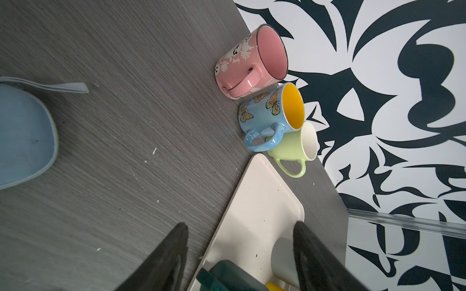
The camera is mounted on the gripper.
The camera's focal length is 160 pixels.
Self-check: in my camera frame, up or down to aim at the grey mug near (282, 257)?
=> down
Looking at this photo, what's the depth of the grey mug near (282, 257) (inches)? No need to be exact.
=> 15 inches
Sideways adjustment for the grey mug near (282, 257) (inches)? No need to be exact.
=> 4 inches right
